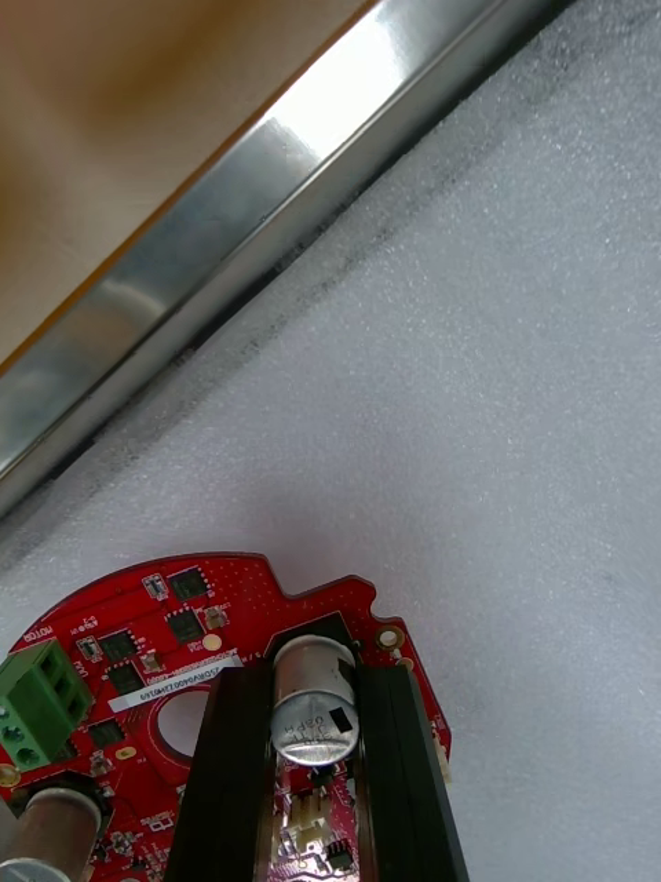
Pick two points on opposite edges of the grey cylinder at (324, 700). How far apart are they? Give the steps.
Physical span: about 1.5 cm
Edges: (274, 700), (354, 700)
Apparent span = 354 - 274 = 80 px
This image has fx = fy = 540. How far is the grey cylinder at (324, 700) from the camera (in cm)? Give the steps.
Distance = focal length * physical span / apparent span = 540 * 1.5 / 80 = 10.1 cm
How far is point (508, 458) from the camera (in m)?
0.119
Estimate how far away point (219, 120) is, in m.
0.103
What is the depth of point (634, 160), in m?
0.102
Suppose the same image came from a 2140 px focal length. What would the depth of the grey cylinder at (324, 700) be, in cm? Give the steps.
Distance = focal length * physical span / apparent span = 2140 * 1.5 / 80 = 40.1 cm
